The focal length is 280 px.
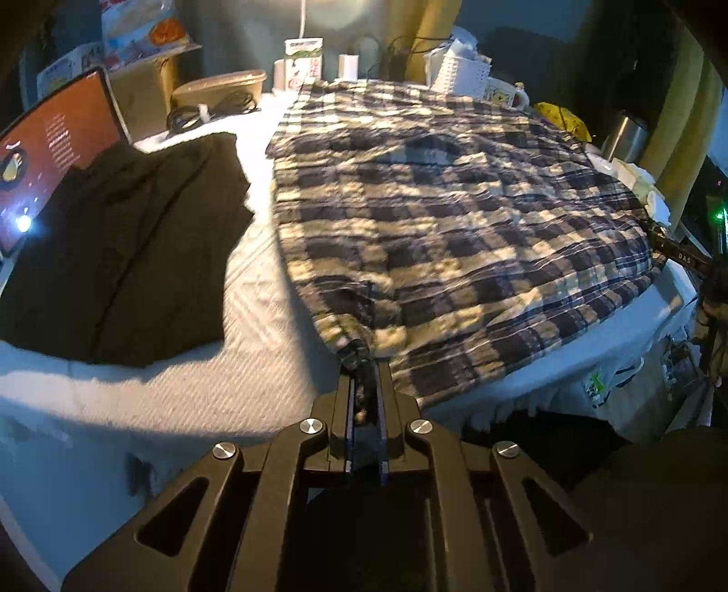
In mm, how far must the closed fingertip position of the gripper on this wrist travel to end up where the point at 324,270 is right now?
59

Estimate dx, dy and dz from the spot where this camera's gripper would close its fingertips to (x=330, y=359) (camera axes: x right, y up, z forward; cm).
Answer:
(-1.5, 0.6, 0.4)

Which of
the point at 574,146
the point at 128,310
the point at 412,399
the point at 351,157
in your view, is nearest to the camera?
the point at 412,399

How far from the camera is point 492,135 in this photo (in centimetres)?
30.4

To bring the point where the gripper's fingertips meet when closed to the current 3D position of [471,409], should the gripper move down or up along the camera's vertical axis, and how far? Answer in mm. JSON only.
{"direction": "down", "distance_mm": 22}

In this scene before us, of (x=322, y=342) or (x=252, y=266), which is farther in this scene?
(x=252, y=266)

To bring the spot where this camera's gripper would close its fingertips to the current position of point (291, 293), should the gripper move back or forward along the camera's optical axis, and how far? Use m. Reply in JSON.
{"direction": "forward", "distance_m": 0.023}

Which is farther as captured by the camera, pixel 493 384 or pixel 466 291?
pixel 466 291

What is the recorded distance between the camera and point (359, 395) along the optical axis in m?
0.11

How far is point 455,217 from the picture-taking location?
19.6 centimetres

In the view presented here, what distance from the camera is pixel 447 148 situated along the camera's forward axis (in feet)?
0.79

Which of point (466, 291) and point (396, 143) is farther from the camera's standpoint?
point (396, 143)

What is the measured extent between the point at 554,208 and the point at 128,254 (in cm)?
37.5

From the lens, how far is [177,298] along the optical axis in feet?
0.45

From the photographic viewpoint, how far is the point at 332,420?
0.270ft

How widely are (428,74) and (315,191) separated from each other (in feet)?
1.56

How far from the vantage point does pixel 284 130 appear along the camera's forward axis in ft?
0.92

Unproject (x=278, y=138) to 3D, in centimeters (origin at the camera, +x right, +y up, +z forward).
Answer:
(-9.1, 17.8, 26.0)

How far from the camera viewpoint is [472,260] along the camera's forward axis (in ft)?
0.56

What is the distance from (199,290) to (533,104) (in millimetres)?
799

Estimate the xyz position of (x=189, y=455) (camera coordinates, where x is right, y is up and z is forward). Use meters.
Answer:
(-0.081, -0.072, 0.099)

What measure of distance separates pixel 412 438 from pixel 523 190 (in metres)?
0.27

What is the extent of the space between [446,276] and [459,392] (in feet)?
0.23

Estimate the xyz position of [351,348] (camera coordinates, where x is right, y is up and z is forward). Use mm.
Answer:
(-4, -20, 120)

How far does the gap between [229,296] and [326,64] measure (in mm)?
527

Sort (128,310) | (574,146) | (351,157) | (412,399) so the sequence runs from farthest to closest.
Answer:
1. (574,146)
2. (351,157)
3. (128,310)
4. (412,399)

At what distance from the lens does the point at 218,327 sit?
0.13 m
